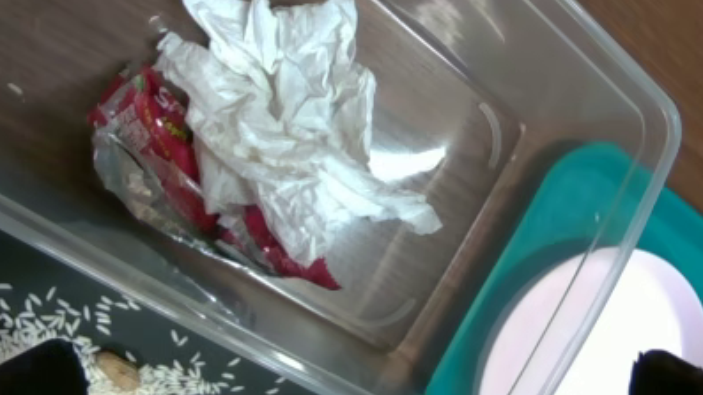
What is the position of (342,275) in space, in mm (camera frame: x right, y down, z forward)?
(-5, 43, 322)

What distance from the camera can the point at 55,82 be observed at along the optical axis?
10.26 inches

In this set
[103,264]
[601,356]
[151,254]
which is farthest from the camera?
[601,356]

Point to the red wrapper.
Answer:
[172, 139]

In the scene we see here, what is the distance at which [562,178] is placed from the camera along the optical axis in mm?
360

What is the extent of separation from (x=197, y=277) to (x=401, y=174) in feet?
0.41

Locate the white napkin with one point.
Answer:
[285,114]

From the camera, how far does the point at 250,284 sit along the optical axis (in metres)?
0.30

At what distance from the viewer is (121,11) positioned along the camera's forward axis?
0.27m

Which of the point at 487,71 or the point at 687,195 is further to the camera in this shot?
the point at 687,195

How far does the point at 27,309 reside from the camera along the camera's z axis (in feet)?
0.87

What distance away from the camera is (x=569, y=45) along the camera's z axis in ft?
0.84

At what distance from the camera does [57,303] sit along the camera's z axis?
0.883 ft

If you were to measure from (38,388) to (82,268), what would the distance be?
4.11 inches

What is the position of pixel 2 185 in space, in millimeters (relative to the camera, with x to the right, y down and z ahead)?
(-137, -5, 226)

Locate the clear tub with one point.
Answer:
[567,43]

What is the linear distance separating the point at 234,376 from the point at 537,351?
0.15 meters

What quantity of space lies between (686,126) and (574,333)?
23.4cm

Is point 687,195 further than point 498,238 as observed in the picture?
Yes

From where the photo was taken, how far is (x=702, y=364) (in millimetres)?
404
